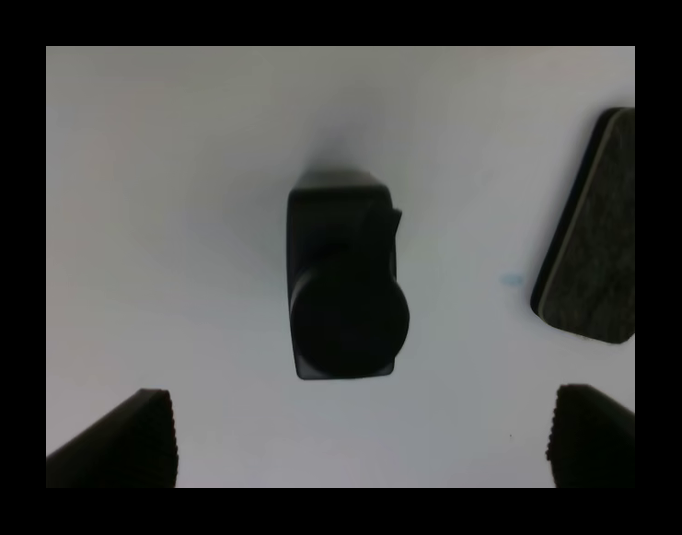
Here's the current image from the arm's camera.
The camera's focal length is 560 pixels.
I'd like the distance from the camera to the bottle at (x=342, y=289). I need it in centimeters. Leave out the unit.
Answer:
17.1
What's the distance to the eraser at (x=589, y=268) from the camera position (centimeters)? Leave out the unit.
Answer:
28.7
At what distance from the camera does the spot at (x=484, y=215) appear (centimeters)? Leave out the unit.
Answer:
29.8
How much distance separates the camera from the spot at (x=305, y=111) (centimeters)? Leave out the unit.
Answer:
28.7
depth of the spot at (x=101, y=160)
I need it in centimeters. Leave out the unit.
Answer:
29.0
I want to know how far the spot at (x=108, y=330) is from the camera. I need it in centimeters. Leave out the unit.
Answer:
31.0
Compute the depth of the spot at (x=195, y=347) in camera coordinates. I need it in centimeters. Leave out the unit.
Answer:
31.2
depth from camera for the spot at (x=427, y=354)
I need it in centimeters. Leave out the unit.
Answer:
31.4
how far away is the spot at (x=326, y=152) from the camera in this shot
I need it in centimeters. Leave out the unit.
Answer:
29.1
